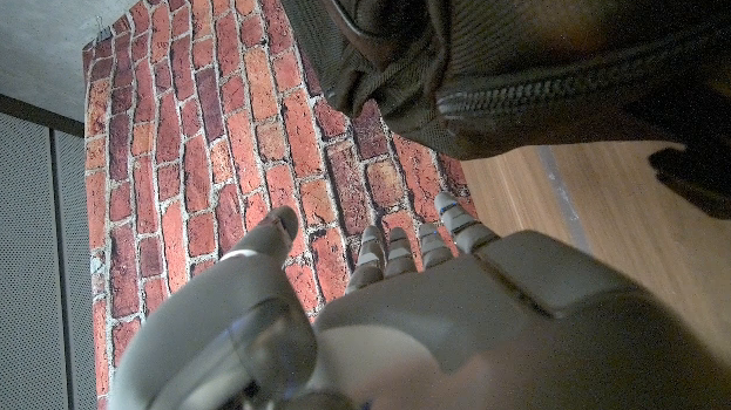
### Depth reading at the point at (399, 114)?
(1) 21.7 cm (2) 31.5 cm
(1) 21.7 cm

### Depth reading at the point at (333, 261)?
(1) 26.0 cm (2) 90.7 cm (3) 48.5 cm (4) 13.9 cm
(3) 48.5 cm

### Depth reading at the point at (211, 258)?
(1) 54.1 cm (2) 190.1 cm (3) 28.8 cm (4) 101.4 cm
(1) 54.1 cm

